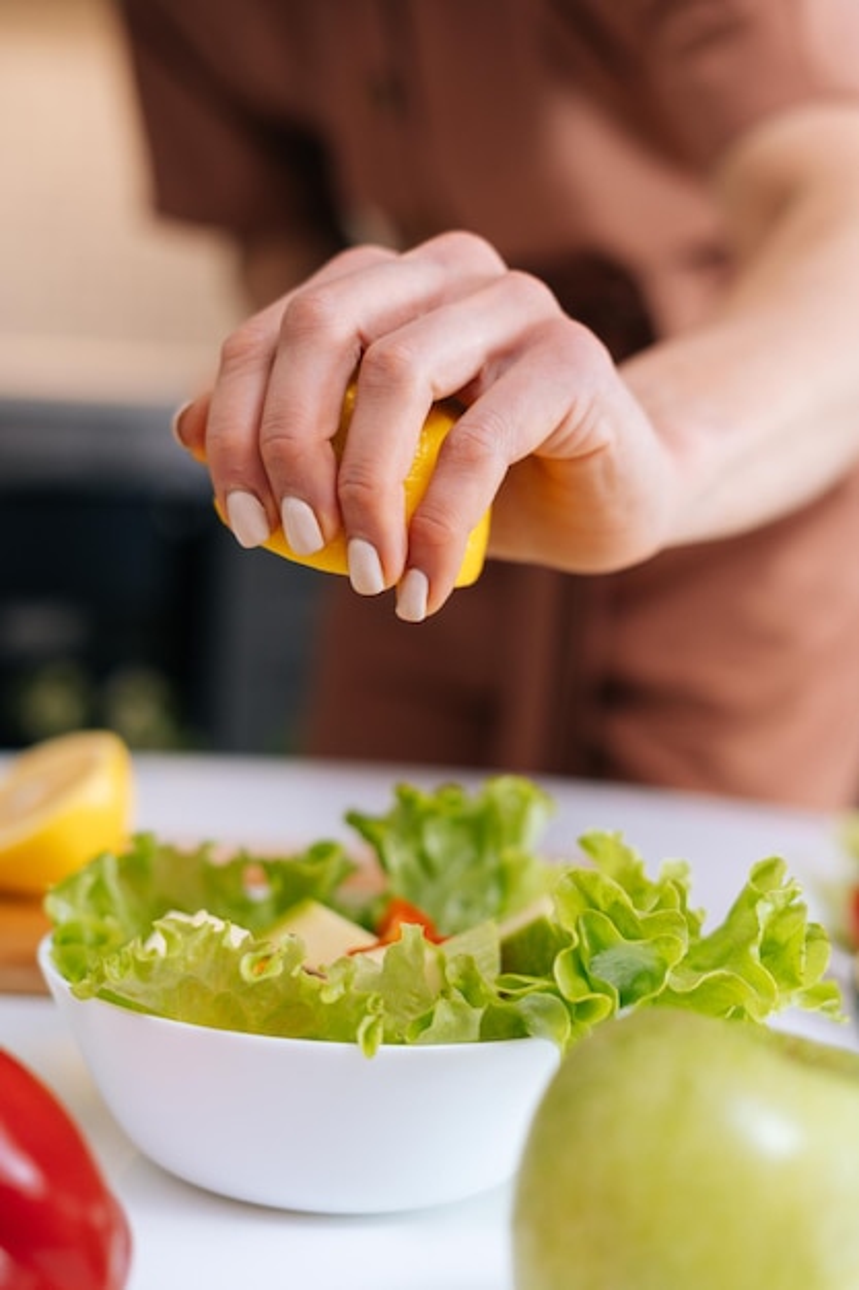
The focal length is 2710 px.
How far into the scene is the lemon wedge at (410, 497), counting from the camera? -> Approximately 33.0 in
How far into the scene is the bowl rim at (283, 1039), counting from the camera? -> Approximately 30.0 in
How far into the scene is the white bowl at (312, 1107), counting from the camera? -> Approximately 30.3 in
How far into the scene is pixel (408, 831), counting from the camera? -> Approximately 38.6 in
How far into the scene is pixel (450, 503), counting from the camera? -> Approximately 32.3 in
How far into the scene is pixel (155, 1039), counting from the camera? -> Approximately 30.6 in
